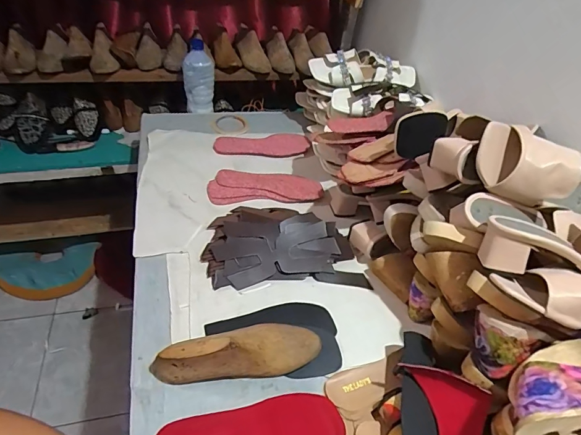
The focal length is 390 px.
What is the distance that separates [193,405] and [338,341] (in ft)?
0.799

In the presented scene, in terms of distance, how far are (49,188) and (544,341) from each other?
1912mm

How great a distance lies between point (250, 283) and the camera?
699 mm

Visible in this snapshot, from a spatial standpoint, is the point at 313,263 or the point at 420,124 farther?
the point at 313,263

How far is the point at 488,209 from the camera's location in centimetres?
53.2

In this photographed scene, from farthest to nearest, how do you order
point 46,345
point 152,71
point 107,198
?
point 107,198 → point 46,345 → point 152,71

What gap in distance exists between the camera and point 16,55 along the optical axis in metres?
1.096

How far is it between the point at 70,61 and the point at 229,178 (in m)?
0.600

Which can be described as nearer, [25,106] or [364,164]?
[364,164]

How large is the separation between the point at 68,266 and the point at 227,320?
4.156 feet

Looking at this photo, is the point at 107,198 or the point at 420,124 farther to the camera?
the point at 107,198

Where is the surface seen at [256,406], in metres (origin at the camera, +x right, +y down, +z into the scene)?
(-0.047, 0.265, 0.544)

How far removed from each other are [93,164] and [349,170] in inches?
33.01

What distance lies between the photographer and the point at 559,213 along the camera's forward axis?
52.4 centimetres

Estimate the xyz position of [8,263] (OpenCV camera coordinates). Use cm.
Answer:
(-116.3, 19.0, 160.4)

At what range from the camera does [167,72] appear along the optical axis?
3.863ft

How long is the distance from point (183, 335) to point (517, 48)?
857mm

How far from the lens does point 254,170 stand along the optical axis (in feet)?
3.078

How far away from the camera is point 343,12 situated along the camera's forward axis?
4.346 ft

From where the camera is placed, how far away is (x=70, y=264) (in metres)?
1.625

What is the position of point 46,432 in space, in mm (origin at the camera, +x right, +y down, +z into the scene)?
(-217, 191, 345)

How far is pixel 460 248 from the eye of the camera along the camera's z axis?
1.797ft

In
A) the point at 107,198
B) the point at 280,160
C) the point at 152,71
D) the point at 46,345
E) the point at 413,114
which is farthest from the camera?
the point at 107,198
